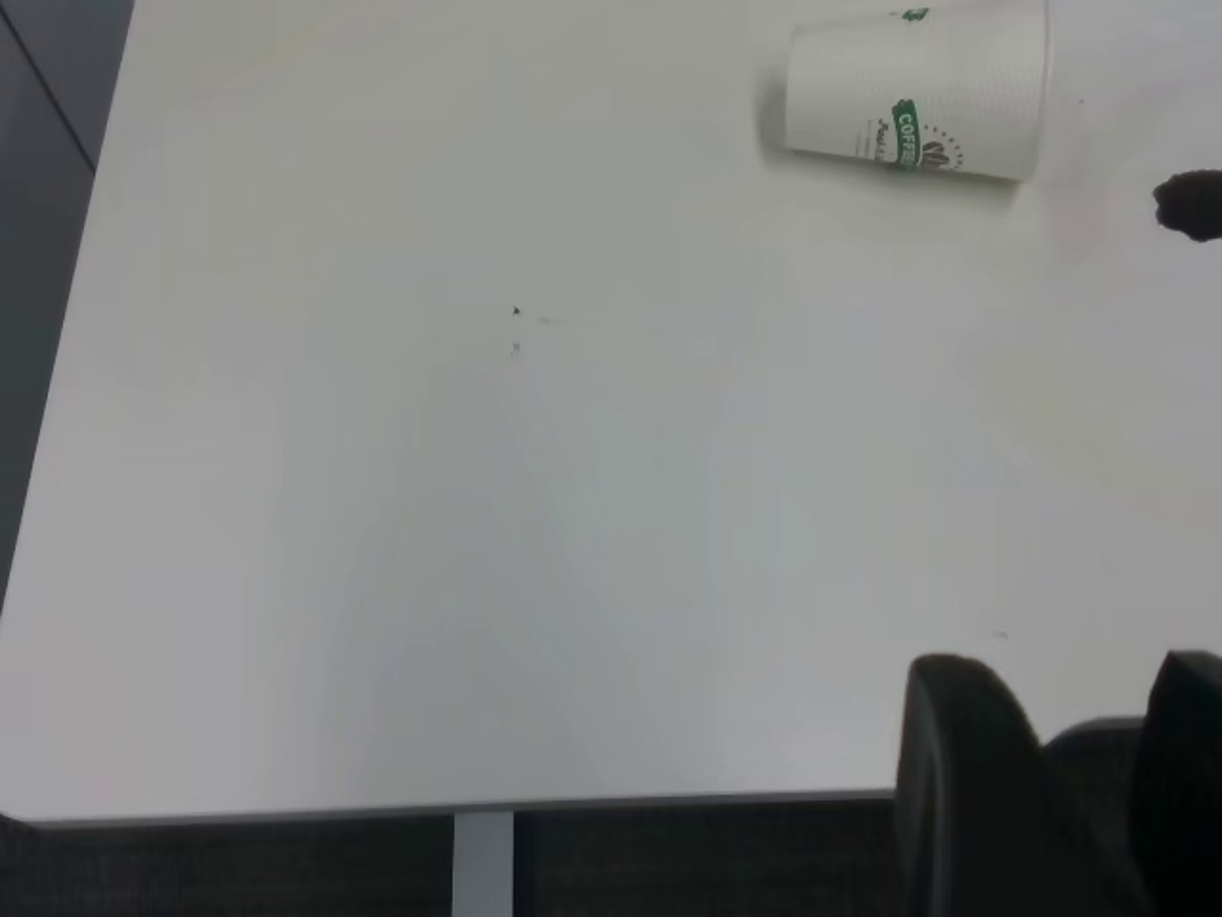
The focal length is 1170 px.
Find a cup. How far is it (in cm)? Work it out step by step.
Position in the image: (917, 92)
Endpoints: (783, 84), (1043, 91)
Span in pixels = sqrt((1043 - 783)**2 + (91 - 84)**2) = 260 px
Real span ~ 11.7 cm
Distance = focal length * real span / span in pixels = 1170 * 11.7 / 260 = 52.6 cm
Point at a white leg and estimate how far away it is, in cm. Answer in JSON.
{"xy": [482, 864], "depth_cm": 109.2}
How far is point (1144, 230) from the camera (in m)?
0.57
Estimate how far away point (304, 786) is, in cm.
44.5
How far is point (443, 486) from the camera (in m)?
0.50
